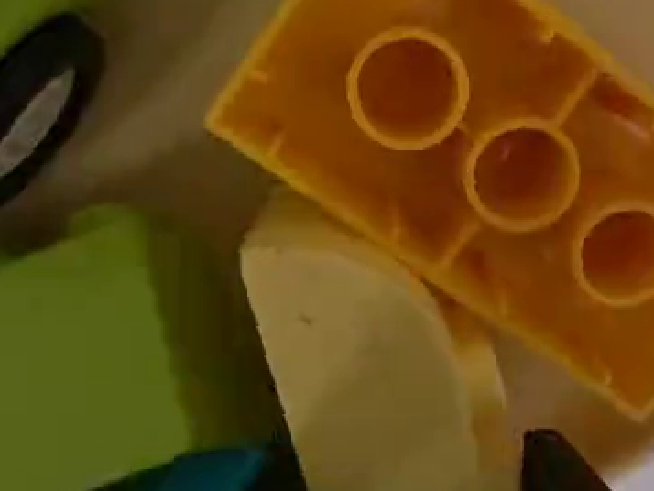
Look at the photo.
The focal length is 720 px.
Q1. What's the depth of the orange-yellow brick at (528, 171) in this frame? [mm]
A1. 82 millimeters

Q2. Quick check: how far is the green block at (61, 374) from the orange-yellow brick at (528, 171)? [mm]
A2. 60 millimeters

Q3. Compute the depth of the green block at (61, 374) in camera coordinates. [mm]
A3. 89 millimeters

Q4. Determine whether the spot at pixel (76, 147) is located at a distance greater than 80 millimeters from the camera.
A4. Yes

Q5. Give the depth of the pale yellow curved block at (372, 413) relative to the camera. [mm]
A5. 82 millimeters

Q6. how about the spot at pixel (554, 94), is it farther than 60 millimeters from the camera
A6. Yes

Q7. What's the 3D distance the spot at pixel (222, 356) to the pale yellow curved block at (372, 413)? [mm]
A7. 24 millimeters

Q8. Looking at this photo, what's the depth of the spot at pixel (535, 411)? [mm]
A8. 112 millimeters

